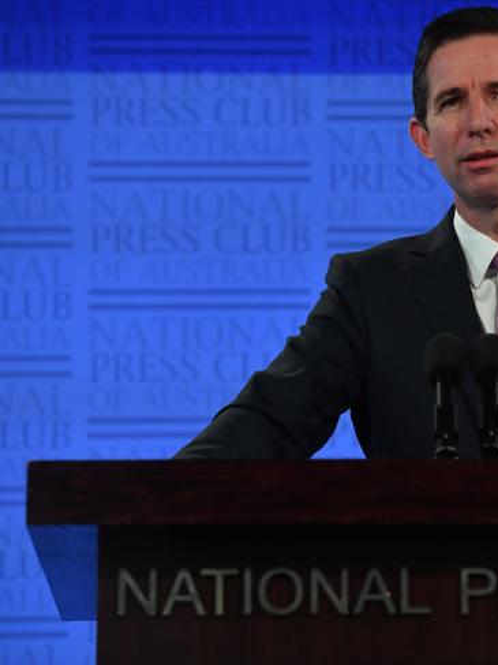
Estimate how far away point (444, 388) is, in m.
7.798
